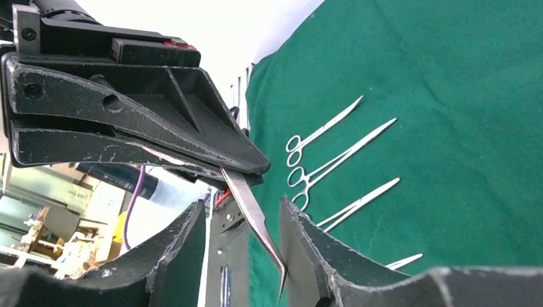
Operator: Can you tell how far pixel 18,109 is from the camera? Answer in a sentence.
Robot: The camera's distance to pixel 18,109 comes out to 145mm.
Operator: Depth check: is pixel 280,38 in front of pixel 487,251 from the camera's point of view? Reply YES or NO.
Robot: NO.
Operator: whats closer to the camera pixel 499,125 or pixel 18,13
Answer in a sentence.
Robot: Between pixel 18,13 and pixel 499,125, the nearer to the camera turns out to be pixel 18,13.
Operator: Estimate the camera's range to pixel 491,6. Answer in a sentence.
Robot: Pixel 491,6 is at a depth of 342mm.
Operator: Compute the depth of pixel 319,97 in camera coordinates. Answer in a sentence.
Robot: Seen from the camera, pixel 319,97 lies at a depth of 496mm.
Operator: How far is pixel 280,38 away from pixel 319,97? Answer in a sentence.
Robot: Taking depth into account, pixel 280,38 and pixel 319,97 are 296mm apart.
